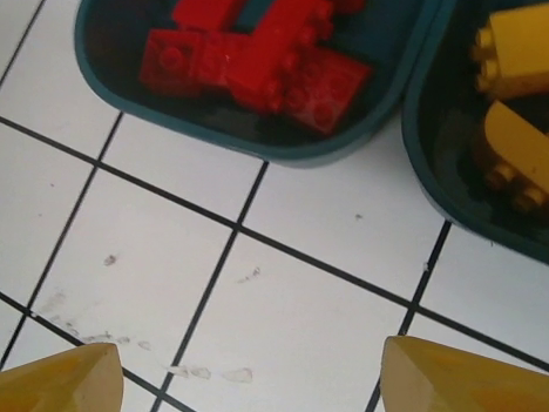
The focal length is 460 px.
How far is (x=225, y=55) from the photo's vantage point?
9.95 inches

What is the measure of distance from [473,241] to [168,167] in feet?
0.556

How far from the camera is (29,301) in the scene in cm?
27.3

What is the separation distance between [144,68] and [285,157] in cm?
11.6

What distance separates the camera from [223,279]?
25.5 centimetres

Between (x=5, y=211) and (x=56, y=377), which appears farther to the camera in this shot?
(x=5, y=211)

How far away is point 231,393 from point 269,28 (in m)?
0.186

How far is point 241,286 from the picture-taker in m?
0.252

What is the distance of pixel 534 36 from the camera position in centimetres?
21.3

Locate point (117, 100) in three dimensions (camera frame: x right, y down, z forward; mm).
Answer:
(-73, -49, 210)

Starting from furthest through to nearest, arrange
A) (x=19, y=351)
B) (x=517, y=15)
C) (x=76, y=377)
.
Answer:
1. (x=19, y=351)
2. (x=517, y=15)
3. (x=76, y=377)

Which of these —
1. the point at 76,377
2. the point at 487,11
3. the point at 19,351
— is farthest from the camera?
the point at 19,351

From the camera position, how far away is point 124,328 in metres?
0.260

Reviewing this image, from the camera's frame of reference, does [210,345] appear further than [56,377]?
Yes

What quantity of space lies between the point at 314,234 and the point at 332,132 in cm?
5.4

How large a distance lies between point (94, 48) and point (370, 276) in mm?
181

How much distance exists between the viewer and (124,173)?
0.276 m

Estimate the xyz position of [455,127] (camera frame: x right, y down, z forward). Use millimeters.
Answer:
(92, -40, 242)

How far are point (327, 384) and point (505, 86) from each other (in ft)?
0.548

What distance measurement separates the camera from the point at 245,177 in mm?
262

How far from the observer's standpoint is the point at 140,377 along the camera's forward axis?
254 millimetres

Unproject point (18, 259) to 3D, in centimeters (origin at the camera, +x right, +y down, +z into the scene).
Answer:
(-16.1, 3.4, 27.9)

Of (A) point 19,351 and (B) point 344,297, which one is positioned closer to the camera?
(B) point 344,297
